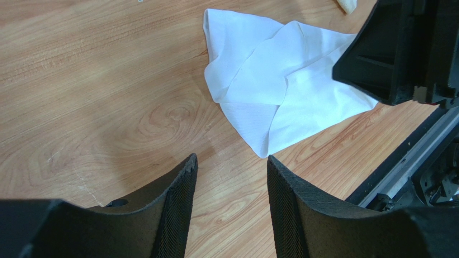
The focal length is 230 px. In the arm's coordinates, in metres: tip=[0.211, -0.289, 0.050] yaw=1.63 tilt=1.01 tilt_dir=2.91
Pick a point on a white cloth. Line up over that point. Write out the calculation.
White cloth: pixel (278, 94)
Spot straight below the gripper: (209, 158)
Error right in the image ≈ 0.064 m
Error up in the image ≈ 0.058 m
Image right, in the arm's axes = (cos(yaw), sin(yaw)) = (cos(1.63), sin(1.63)) = (-0.059, 0.998)
Image up, in the arm's axes = (-sin(yaw), cos(yaw)) = (-0.998, -0.059)
Move = error right × image right + error up × image up = 0.064 × (-0.059, 0.998) + 0.058 × (-0.998, -0.059) = (-0.062, 0.060) m
New position = tip + move = (0.211, -0.289) + (-0.062, 0.060) = (0.149, -0.229) m
Length of the move = √((-0.062)² + 0.060²) = 0.086 m
Lined up before moving (within 0.02 m)? 0.086 ≥ 0.02, so no
